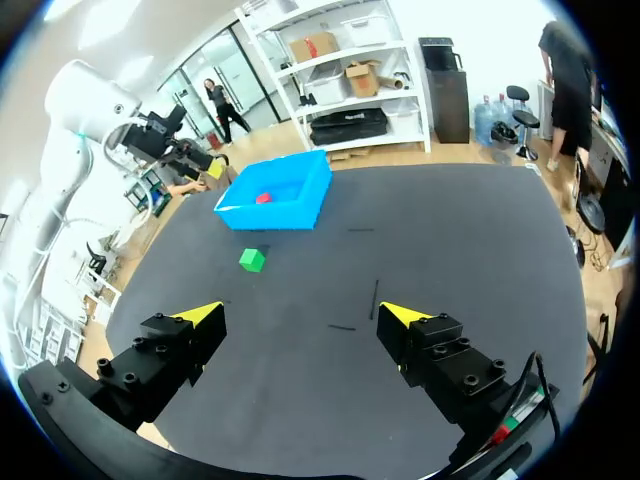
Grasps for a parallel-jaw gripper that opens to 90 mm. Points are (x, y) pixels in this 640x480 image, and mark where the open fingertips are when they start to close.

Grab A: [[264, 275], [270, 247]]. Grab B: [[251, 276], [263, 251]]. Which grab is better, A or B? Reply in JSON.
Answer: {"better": "B", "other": "slips"}

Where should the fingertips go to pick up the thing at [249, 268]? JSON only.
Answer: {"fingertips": [[238, 274], [272, 251]]}

